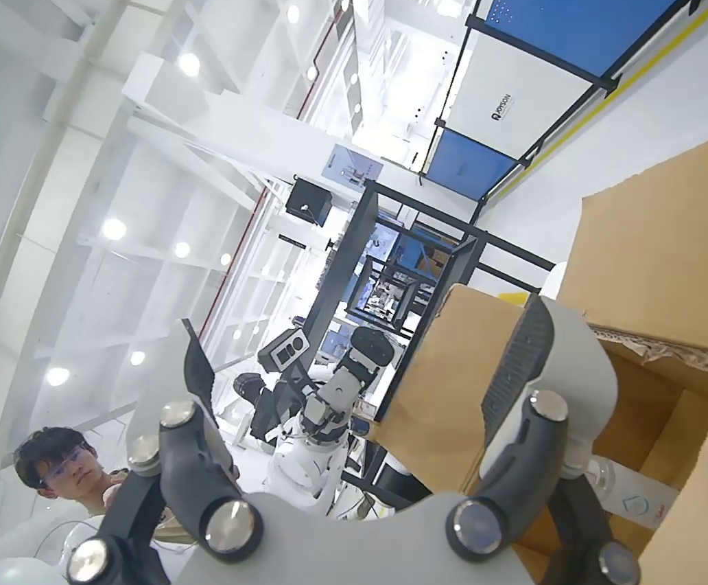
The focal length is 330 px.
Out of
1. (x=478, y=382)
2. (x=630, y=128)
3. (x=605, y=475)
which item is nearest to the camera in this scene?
(x=605, y=475)

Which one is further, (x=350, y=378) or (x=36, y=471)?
(x=36, y=471)

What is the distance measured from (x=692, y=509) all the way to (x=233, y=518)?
19.1 cm

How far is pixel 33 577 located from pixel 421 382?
1.744 feet

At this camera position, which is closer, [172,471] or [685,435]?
[172,471]

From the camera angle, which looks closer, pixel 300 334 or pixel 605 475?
pixel 605 475

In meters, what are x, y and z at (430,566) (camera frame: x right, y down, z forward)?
(0.014, 0.049, 0.058)

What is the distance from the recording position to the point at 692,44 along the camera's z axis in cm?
143.1

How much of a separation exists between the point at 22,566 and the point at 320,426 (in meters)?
0.426

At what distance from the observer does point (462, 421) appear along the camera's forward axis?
368 mm

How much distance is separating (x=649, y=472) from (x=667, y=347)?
224 mm

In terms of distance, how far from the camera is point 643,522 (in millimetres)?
248

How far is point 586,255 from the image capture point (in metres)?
0.271

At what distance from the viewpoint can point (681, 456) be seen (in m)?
0.274

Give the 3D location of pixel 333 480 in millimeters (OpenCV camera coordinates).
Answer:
(-31, 273, 474)

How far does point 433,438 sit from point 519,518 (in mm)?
362

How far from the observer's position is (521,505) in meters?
0.060

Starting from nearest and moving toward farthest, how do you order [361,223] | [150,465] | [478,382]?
[150,465] → [478,382] → [361,223]

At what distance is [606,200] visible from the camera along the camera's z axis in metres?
0.263

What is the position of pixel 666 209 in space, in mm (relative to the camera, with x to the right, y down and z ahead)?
(196, -51, 191)

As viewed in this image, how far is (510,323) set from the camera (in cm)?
35.0

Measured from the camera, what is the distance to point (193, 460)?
0.076m

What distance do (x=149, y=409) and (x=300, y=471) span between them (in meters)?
0.427
